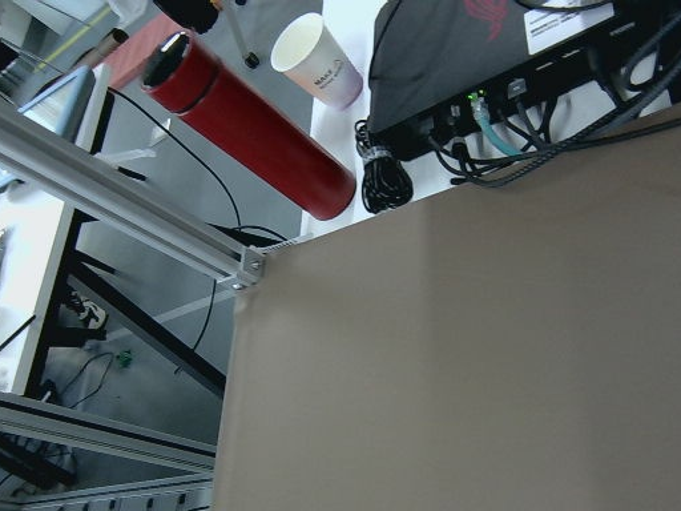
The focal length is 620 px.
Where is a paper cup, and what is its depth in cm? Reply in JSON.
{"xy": [309, 56], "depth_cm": 62.0}
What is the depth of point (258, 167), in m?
0.580
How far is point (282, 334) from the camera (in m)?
0.556
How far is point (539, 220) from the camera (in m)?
0.438
